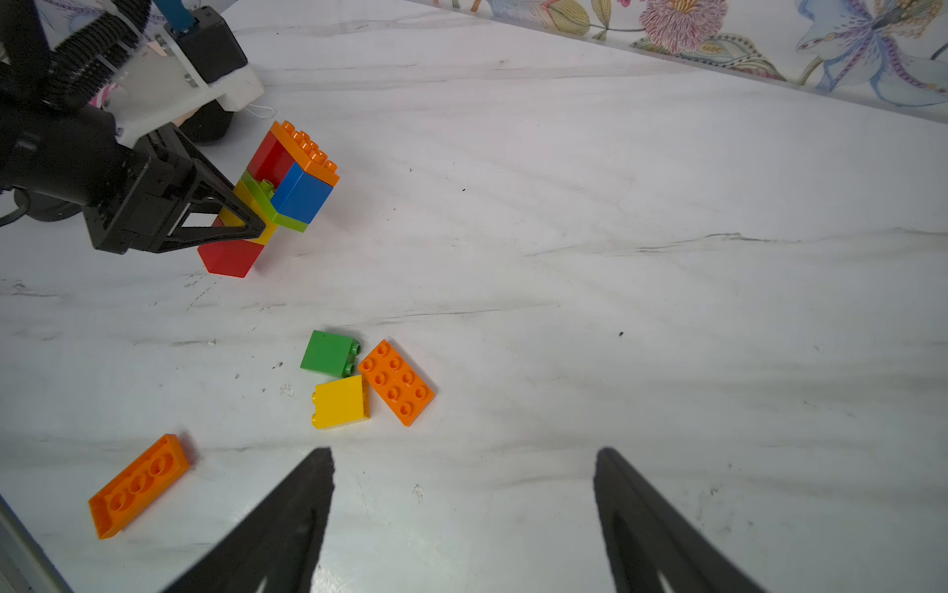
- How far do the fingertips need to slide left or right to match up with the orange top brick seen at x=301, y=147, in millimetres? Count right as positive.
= -133
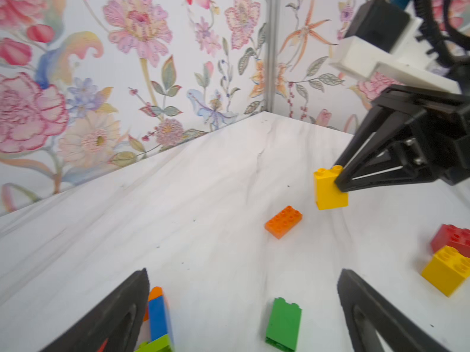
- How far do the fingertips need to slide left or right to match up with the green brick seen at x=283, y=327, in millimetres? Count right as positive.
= 41
